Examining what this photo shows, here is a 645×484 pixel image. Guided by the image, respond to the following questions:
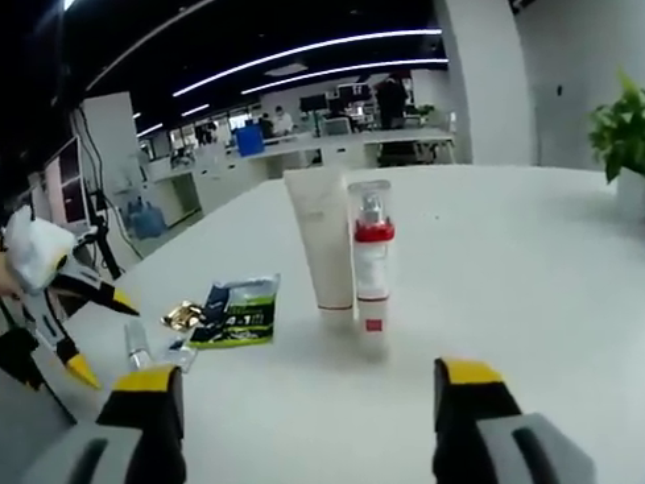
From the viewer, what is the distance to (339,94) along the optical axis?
4498 mm

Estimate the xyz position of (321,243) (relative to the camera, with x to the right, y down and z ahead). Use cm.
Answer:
(-0.1, 0.1, 27.3)

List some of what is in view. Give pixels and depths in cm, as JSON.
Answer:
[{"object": "tube", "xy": [318, 244], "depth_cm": 27.4}]

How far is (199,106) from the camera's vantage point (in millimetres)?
4800

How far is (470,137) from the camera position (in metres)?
2.235

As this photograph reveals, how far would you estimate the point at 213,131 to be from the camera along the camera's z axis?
476.3 centimetres

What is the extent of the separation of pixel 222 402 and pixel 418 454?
7.54 inches

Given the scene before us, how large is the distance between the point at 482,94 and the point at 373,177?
1988 mm

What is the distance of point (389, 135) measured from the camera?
2.658m

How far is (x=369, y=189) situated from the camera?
23.8cm

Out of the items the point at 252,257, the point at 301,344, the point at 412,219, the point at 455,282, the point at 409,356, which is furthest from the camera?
the point at 412,219

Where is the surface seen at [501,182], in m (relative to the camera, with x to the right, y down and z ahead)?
(0.573, -0.188, 0.734)

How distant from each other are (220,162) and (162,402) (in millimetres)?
2999

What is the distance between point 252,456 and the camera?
0.576 feet

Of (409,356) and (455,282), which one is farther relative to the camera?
(455,282)

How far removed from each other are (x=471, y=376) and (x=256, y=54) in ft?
17.105

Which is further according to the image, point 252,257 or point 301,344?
point 252,257

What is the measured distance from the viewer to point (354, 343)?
0.291 meters
